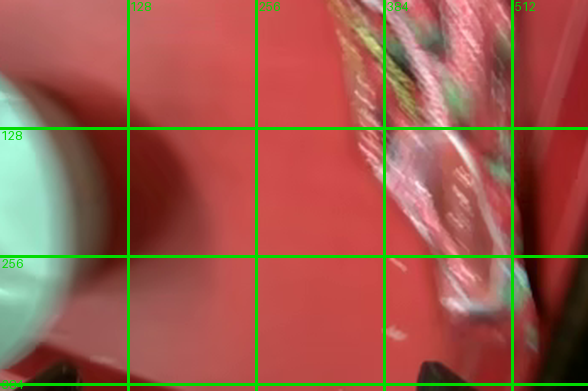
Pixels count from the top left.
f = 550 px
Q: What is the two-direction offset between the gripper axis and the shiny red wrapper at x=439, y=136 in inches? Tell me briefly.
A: Approximately 2.4 inches to the right and 0.5 inches up.
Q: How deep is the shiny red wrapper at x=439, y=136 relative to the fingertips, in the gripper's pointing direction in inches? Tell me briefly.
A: Around 3.8 inches to go.
